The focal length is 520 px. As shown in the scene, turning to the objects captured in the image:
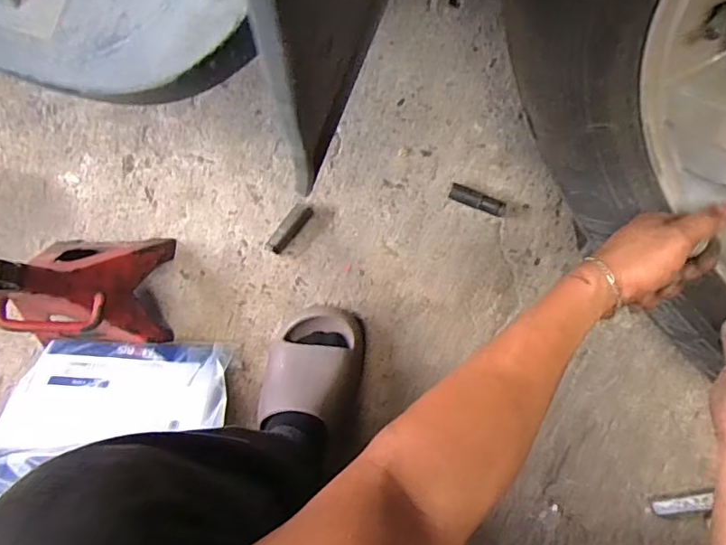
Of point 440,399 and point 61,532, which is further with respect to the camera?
point 440,399

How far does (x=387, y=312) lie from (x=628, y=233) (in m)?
0.35

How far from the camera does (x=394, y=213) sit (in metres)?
0.72

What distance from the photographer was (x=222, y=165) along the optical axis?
0.76 meters

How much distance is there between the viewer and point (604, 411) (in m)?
0.68

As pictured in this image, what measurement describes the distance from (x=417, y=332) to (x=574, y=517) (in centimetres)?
30.2

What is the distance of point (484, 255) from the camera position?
705 millimetres

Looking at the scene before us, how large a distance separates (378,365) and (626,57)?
0.46 meters

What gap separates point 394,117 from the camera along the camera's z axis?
28.91 inches

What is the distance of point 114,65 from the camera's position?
11.15 inches

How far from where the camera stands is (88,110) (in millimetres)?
772

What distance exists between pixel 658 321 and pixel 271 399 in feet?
1.49

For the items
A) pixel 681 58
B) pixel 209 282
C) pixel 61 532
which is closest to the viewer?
pixel 61 532

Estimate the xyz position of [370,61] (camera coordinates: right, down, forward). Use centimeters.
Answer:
(1.0, -30.3, 74.6)

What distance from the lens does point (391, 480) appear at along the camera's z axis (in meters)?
0.32

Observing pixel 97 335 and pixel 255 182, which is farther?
pixel 255 182

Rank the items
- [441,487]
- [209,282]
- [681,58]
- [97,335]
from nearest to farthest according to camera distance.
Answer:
[441,487] → [681,58] → [97,335] → [209,282]

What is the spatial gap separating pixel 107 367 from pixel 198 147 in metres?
0.34

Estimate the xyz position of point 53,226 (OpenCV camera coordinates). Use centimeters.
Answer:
(-46.7, -7.0, 76.3)

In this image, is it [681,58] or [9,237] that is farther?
[9,237]

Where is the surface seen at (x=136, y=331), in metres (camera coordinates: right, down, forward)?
(-0.304, 0.079, 0.684)

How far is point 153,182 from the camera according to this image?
763 millimetres

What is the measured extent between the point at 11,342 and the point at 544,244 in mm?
773
